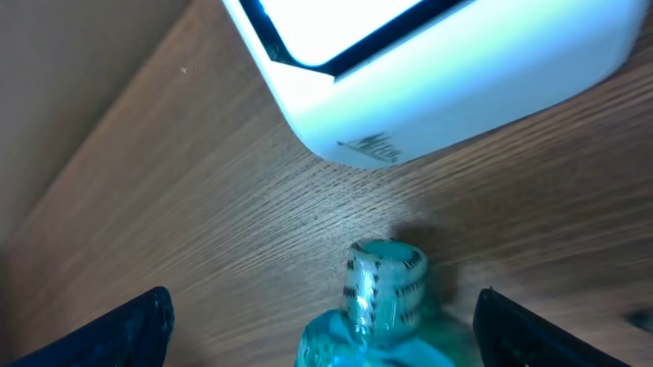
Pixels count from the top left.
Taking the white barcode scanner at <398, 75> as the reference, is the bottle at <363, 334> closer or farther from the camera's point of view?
farther
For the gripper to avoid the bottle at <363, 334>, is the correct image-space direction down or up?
up
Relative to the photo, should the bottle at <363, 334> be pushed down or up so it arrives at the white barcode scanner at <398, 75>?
up
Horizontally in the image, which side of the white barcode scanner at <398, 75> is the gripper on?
left
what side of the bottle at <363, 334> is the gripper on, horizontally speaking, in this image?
left
